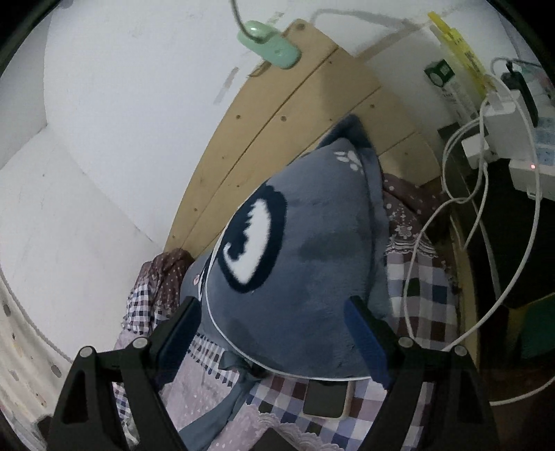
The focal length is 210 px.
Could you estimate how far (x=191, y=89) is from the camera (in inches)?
18.45

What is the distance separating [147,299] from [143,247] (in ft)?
2.118

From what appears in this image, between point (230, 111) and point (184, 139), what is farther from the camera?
point (184, 139)

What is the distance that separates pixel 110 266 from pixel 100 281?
0.131m

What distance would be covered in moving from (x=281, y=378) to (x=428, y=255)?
291mm

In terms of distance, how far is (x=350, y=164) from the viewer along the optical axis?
30.9cm

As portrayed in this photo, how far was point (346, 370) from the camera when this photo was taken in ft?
0.628

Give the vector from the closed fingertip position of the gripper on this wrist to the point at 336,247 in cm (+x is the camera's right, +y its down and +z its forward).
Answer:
(6.7, -2.9, 9.6)

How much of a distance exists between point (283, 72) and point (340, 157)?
0.673ft

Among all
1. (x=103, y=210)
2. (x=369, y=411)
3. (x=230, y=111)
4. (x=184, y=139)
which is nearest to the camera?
(x=369, y=411)

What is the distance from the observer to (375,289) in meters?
0.235

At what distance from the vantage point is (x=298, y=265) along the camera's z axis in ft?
0.730

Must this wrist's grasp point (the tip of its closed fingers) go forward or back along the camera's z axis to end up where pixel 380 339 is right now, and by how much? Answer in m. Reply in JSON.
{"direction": "back", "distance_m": 0.056}

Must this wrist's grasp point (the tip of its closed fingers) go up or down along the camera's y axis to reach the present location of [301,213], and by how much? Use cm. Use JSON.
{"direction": "up", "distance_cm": 6.8}

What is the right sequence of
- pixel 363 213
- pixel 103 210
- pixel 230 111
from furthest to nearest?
1. pixel 103 210
2. pixel 230 111
3. pixel 363 213

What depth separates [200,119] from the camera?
21.02 inches

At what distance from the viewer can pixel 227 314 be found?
288 millimetres

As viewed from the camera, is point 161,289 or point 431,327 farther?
point 161,289

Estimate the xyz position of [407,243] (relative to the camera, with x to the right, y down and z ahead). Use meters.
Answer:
(0.188, 0.003, 0.257)

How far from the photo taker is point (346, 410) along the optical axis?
0.565 ft

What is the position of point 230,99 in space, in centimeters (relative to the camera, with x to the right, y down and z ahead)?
(-11.3, -36.8, 45.7)

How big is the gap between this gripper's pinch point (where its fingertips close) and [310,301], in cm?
9.4

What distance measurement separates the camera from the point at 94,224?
3.733 feet

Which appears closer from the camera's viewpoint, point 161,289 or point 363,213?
point 363,213

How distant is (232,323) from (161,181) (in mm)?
800

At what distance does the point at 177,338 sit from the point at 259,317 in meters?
0.174

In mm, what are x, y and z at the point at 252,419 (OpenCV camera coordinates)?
(-36, 301, 263)
